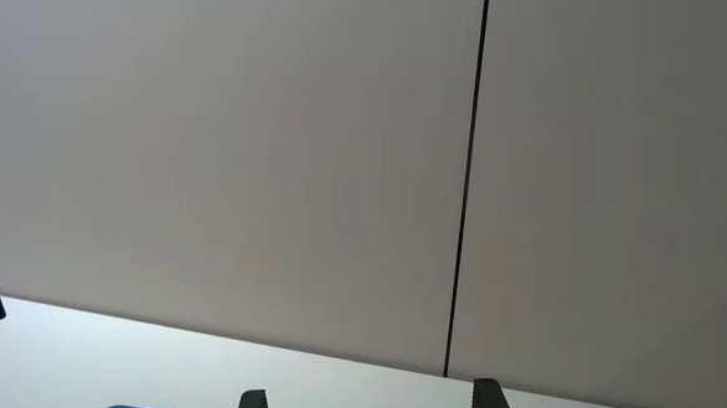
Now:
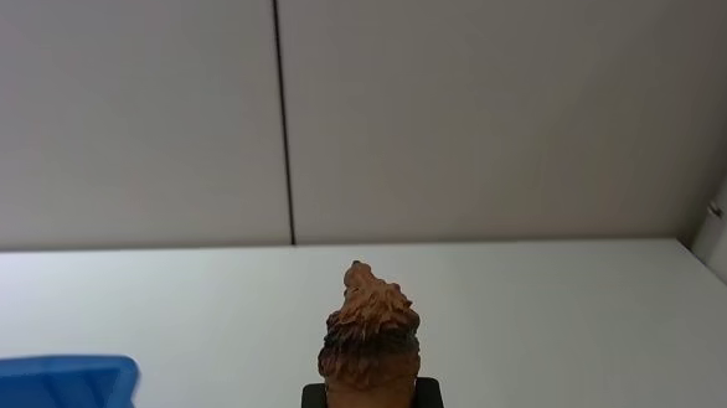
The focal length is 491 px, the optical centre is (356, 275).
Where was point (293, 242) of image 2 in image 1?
[445, 374]
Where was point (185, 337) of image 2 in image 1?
out of view
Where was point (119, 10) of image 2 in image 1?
[348, 178]
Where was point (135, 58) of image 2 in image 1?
[351, 211]
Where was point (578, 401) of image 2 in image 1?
out of view
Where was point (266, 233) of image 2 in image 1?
[422, 361]
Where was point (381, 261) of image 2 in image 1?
[525, 407]
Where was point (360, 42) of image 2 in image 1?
[533, 218]
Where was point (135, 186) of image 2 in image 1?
[326, 303]
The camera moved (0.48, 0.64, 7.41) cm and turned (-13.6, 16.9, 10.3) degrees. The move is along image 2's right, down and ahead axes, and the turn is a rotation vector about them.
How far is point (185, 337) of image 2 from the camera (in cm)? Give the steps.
Match in image 1: out of view, so can't triangulate
Estimated depth: about 40.7 cm
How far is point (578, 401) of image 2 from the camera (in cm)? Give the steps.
Match in image 1: out of view, so can't triangulate
Estimated depth: about 36.1 cm
